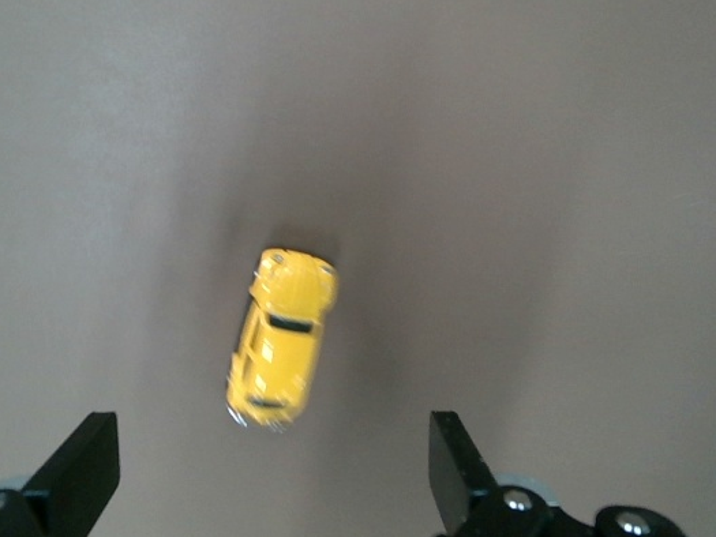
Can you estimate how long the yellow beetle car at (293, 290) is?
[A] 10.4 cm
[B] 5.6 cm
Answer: A
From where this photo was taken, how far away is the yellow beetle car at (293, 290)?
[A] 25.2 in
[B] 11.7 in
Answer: B
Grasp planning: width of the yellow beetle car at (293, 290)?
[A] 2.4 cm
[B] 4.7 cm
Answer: B
